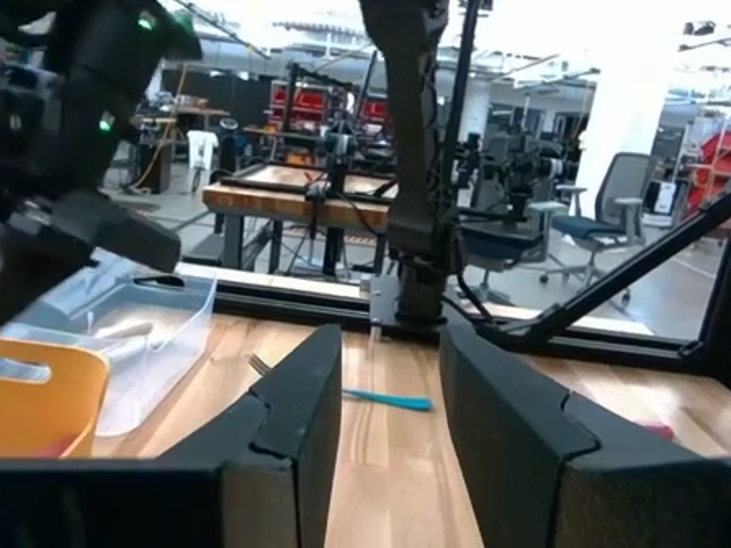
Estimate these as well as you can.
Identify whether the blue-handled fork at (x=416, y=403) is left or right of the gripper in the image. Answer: Right.
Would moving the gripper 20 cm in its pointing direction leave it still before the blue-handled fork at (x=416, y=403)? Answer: Yep.
